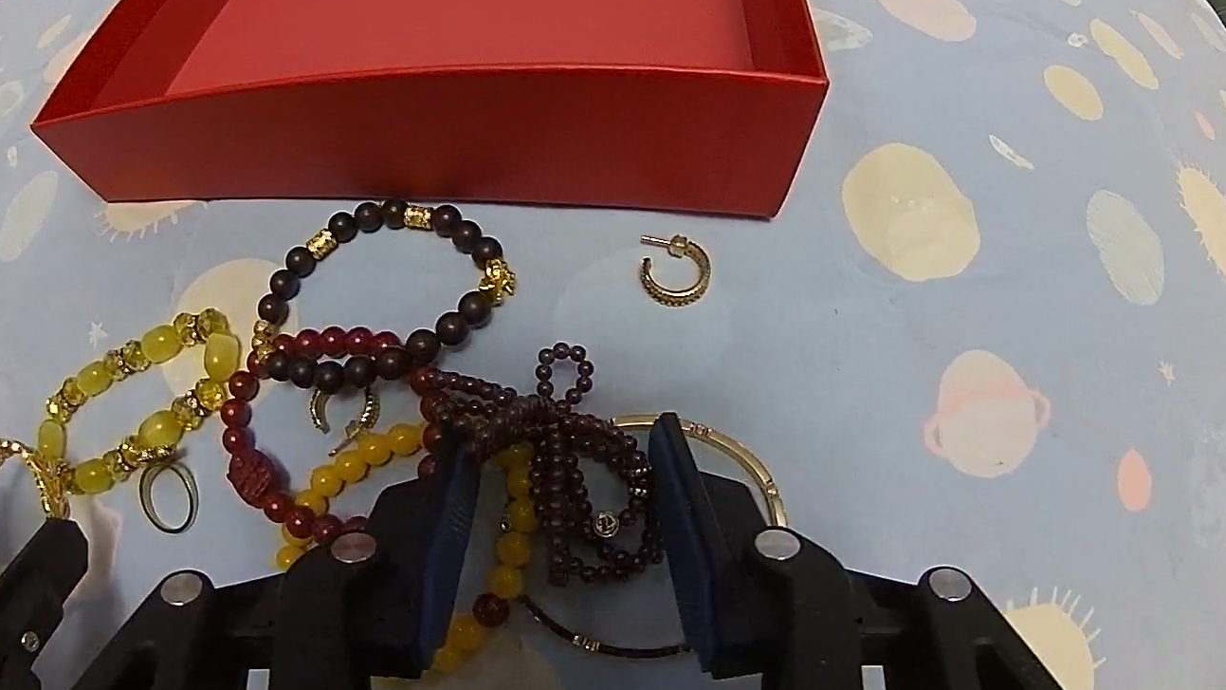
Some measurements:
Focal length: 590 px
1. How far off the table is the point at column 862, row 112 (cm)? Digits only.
0.0
